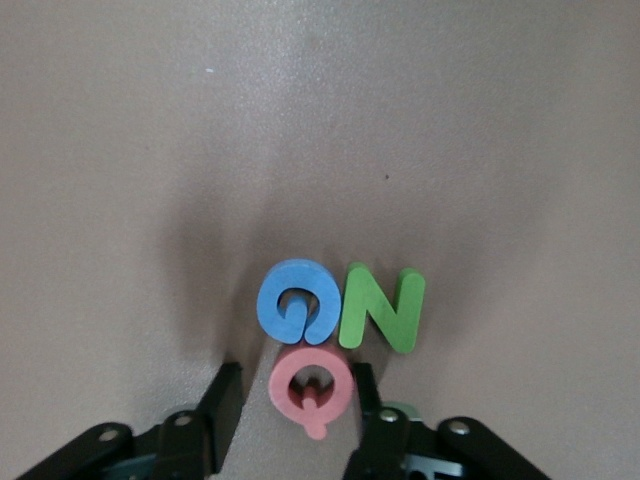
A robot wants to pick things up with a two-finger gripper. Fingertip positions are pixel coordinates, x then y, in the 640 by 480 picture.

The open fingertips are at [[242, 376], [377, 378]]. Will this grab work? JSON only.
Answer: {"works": true}

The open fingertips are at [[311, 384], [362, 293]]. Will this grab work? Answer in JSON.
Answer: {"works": false, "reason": "too_narrow"}

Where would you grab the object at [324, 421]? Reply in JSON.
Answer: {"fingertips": [[237, 362], [444, 331]]}

